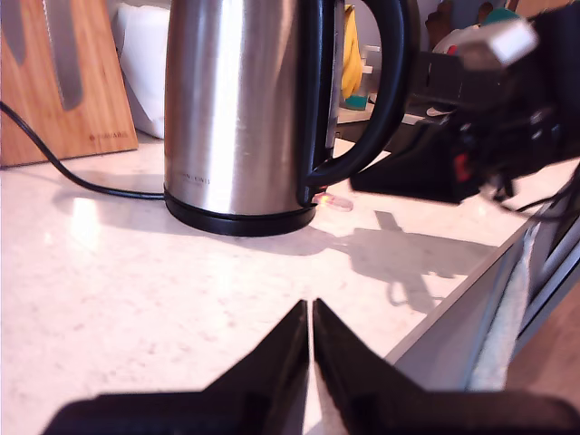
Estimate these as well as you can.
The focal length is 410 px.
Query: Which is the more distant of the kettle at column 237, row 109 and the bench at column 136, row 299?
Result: The kettle.
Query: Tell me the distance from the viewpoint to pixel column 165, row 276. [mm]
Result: Around 288 millimeters.
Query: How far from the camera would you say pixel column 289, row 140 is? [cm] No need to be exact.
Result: Around 33 centimeters.
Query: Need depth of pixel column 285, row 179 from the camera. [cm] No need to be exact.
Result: Around 35 centimeters.
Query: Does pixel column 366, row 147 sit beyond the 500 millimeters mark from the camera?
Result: No.
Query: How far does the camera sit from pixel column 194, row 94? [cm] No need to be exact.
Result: Around 32 centimeters.
